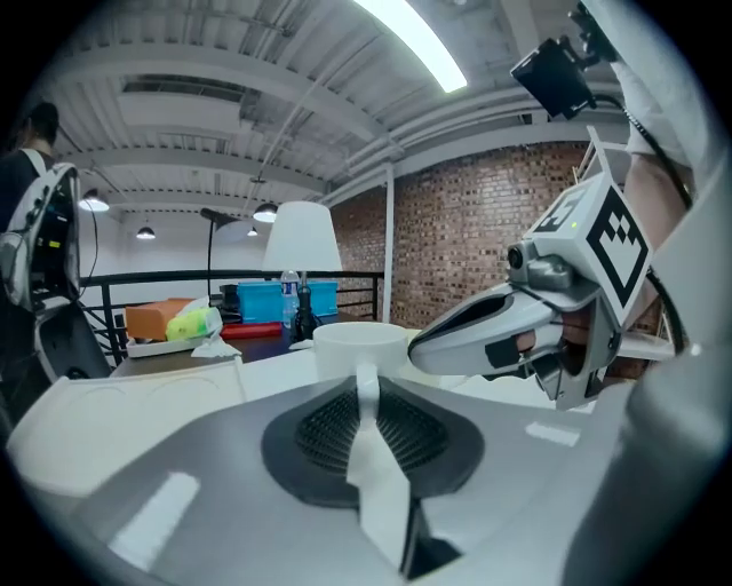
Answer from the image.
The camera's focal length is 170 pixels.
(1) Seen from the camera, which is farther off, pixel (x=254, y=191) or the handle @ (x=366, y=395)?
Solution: Ranking pixel (x=254, y=191) and the handle @ (x=366, y=395) by depth, the farther comes out as pixel (x=254, y=191).
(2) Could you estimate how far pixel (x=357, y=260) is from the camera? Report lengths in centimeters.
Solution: Along the camera's viewing axis, pixel (x=357, y=260) is 292.6 cm out.
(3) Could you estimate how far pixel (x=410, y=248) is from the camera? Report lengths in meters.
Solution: Pixel (x=410, y=248) has a depth from the camera of 2.194 m.
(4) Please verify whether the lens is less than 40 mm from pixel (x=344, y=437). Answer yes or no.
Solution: No
